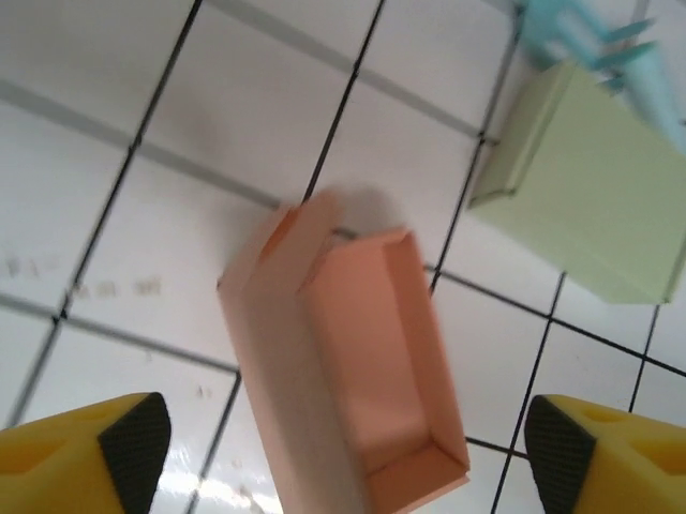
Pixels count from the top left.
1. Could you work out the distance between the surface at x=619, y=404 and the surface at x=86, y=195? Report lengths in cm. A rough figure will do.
40 cm
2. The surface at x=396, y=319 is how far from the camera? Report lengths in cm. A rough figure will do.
27 cm
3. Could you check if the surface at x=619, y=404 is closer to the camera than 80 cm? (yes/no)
Yes
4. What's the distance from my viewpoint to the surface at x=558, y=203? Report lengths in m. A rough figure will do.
0.26 m
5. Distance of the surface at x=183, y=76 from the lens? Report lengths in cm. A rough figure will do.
24 cm
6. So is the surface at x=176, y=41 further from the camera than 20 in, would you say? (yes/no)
No
